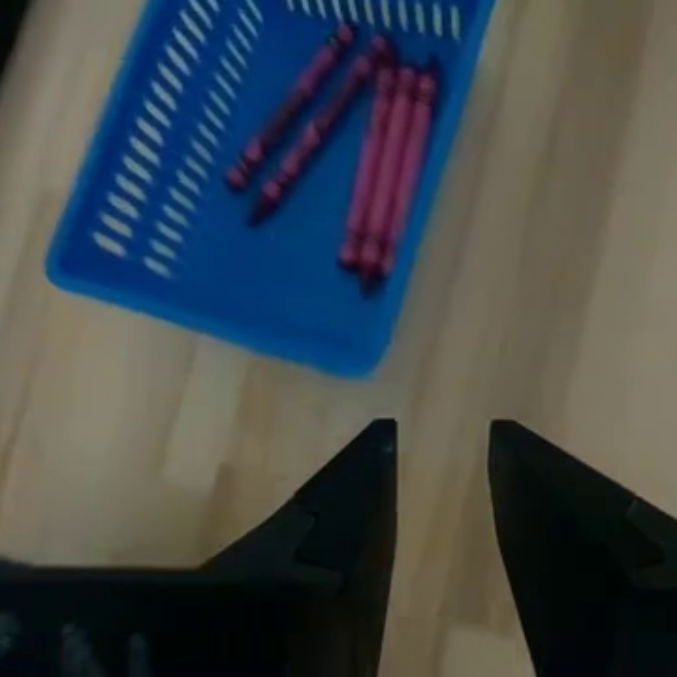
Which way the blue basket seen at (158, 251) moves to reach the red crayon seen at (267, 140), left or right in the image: right.
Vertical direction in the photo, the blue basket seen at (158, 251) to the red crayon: up.
